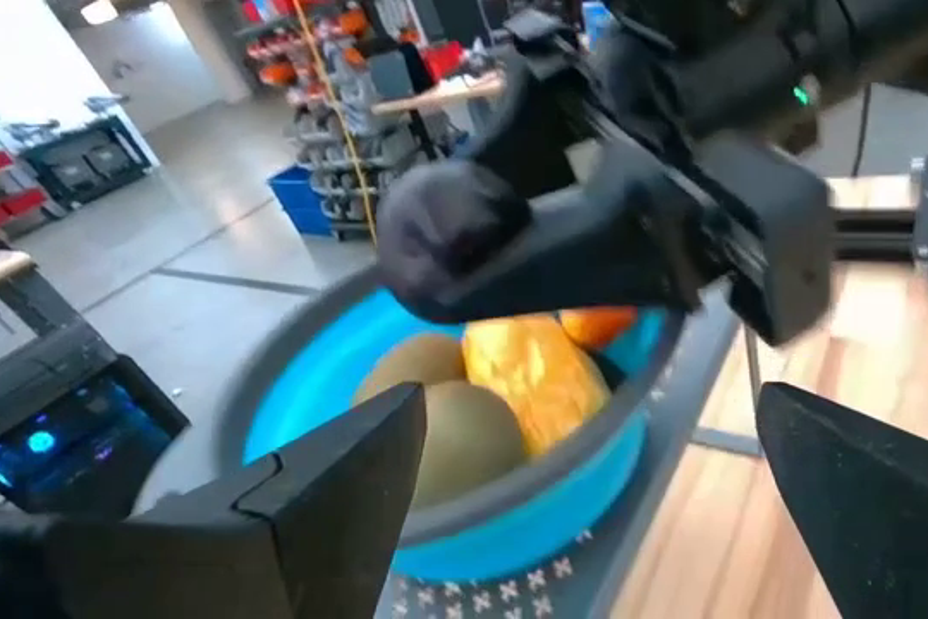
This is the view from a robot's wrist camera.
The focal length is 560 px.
Q: Straight-line distance, gripper fingertips to the yellow oblong fruit seen at column 533, row 382?
A: 117 mm
